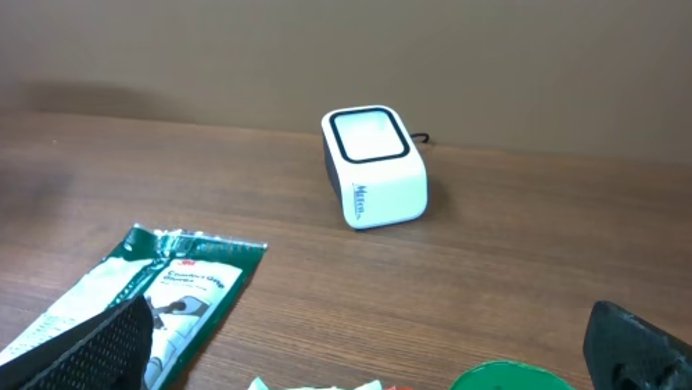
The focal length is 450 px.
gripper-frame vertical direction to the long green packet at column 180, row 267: down
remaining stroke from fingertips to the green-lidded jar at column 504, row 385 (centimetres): 6.7
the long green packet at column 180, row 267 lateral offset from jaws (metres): left by 0.160
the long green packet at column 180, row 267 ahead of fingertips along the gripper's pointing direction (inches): 9.2
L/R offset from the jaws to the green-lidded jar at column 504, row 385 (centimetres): right by 6.0
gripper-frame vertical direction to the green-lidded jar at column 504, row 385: down
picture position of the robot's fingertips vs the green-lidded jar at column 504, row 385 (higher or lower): higher
